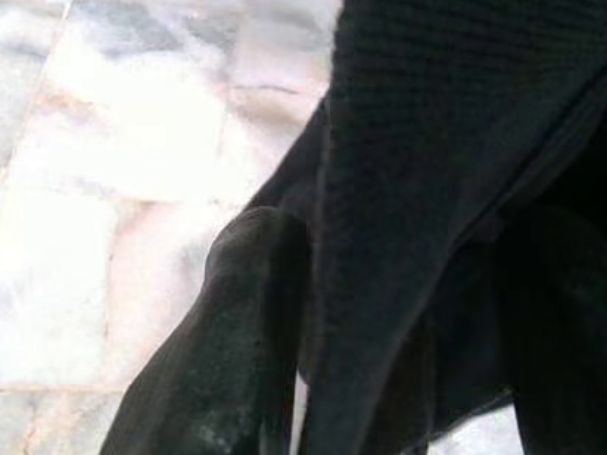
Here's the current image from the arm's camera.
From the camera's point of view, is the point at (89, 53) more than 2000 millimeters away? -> No.
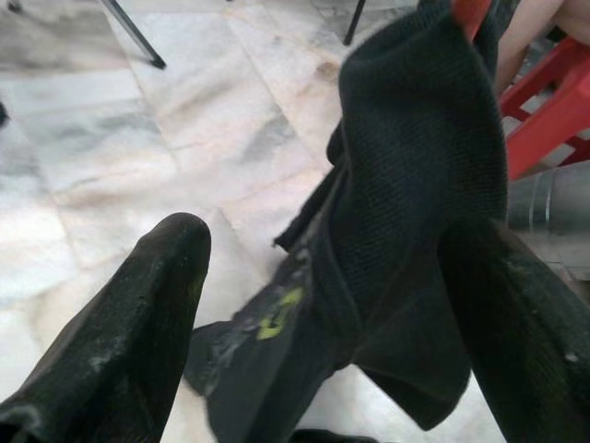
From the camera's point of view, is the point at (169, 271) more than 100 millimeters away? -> No.
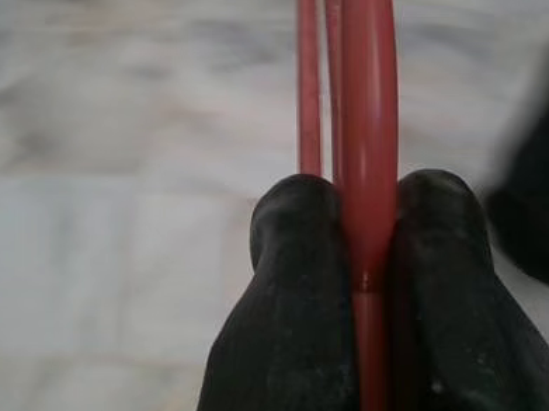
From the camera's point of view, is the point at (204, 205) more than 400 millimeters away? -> Yes.
